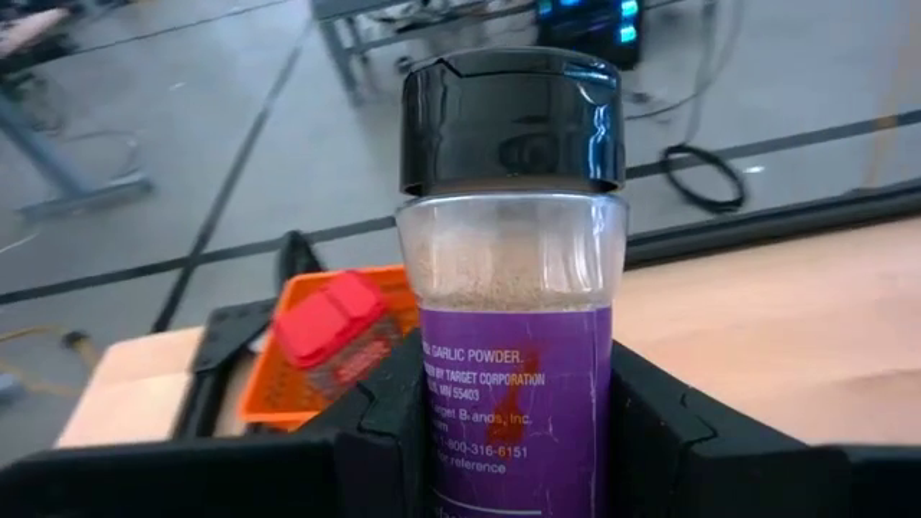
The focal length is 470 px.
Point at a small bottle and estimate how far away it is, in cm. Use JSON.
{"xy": [513, 223], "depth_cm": 7.2}
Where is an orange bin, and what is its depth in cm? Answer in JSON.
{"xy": [282, 403], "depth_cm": 28.1}
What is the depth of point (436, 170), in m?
0.075
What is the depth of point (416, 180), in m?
0.079
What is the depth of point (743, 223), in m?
0.345
